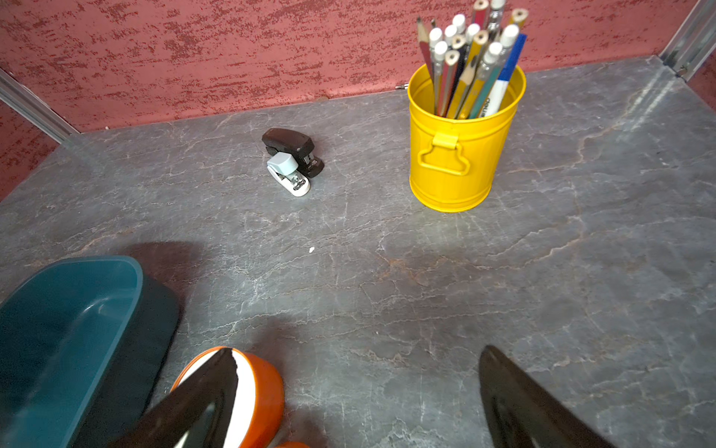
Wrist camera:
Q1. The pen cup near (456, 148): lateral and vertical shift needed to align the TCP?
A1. Right 0.081 m / up 0.045 m.

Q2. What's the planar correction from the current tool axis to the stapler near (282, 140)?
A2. Left 0.099 m / up 0.025 m.

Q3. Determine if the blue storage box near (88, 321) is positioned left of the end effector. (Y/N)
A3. Y.

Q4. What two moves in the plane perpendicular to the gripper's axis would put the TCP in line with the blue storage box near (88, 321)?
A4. Left 0.307 m / down 0.140 m.

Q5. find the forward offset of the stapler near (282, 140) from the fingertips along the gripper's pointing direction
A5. 0.283 m.

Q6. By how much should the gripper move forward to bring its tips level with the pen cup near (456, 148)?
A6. 0.144 m.

